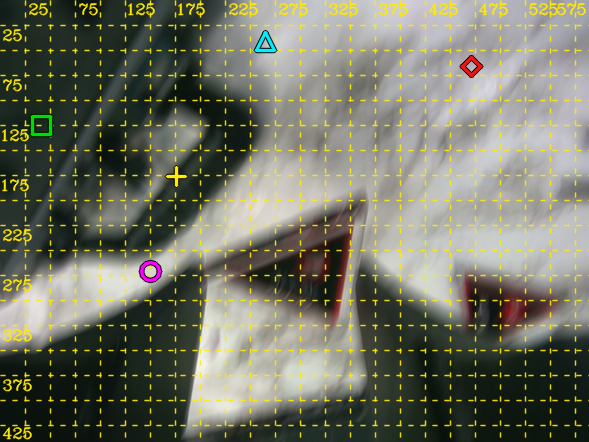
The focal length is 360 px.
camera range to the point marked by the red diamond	16.6 cm
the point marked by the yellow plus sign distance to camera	19.4 cm
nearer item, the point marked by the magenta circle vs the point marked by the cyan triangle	the point marked by the cyan triangle
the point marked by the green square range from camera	17.7 cm
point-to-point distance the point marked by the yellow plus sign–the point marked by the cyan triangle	8.3 cm
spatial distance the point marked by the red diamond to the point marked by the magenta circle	23.9 cm
